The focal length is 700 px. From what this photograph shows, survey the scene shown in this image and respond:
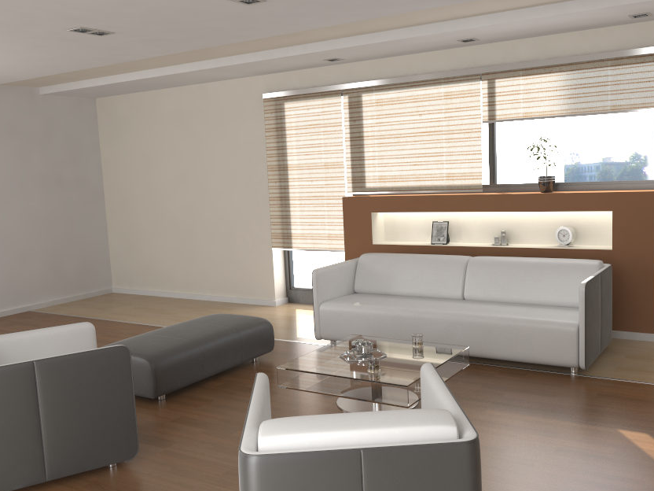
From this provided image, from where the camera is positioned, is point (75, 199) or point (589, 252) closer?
point (589, 252)

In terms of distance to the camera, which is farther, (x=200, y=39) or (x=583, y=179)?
(x=583, y=179)

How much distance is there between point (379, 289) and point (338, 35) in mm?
2199

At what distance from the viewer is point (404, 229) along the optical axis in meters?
6.94

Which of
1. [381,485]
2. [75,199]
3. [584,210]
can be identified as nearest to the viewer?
[381,485]

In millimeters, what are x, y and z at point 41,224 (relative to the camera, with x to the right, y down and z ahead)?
(-3397, -247, 8348)

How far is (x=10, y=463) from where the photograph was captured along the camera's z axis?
3310mm

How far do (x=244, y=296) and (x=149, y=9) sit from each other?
421 centimetres

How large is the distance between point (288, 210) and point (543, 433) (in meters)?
4.27

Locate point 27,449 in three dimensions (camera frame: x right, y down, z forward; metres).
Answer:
(-1.44, 0.98, 3.35)

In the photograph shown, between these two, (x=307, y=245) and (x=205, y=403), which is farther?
(x=307, y=245)

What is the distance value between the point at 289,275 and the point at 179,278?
1.52m

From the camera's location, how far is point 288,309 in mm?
7535

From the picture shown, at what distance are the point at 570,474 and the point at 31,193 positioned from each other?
22.9ft

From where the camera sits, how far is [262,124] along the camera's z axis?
7565mm

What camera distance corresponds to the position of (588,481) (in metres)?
3.22

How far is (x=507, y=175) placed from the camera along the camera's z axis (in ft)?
21.0

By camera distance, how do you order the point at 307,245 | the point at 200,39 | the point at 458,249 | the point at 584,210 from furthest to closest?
the point at 307,245 → the point at 458,249 → the point at 584,210 → the point at 200,39

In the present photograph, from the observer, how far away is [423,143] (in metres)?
6.54

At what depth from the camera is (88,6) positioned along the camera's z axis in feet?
13.6

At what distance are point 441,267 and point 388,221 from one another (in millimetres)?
1274

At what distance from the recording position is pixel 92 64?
20.7 feet

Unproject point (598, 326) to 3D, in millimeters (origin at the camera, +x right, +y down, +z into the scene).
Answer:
(1953, 579, 4974)
